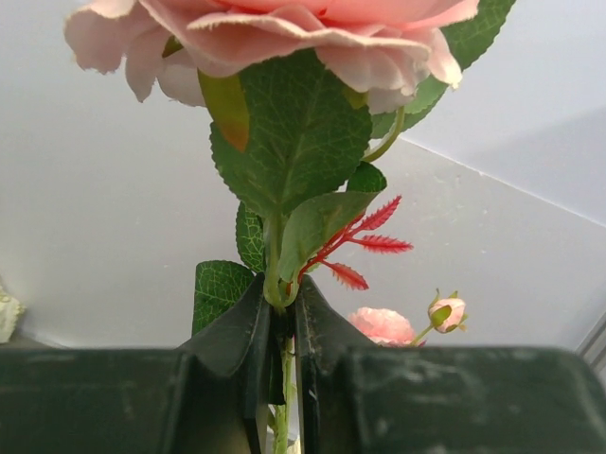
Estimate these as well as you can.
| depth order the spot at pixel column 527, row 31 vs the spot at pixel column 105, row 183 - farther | The spot at pixel column 105, row 183. |
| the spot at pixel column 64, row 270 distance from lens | 0.71 m. |
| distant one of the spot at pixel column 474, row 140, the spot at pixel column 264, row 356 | The spot at pixel column 474, row 140. |
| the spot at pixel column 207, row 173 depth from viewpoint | 0.64 m. |
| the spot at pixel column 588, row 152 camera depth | 0.60 m. |
